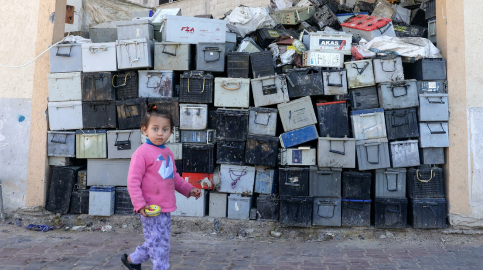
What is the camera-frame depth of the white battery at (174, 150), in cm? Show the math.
Edge pixels: (175, 142), (175, 160)
Real size parallel to the image plane ≈ 26.8 cm
Size in the image = 160 − 142 = 18 px
Focal length ≈ 360 px
Distance = focal length × real size / size in the image = 360 × 26.8 / 18 = 536.0 cm
